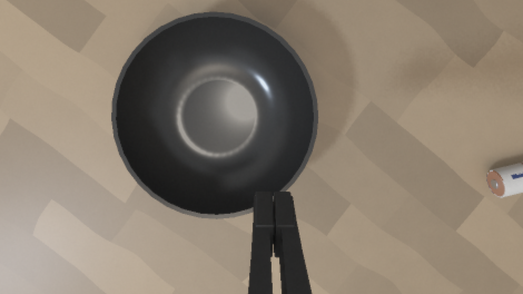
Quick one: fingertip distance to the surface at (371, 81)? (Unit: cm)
Roughly 15.3 cm.
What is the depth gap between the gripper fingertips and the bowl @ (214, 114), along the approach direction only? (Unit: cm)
About 11.6 cm, forward only.
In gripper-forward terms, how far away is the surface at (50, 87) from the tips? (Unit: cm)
Approx. 12.9 cm.
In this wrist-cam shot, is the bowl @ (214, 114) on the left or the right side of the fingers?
Left for the bowl @ (214, 114).
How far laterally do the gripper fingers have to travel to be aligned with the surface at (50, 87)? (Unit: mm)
It comes to 160 mm to the left.
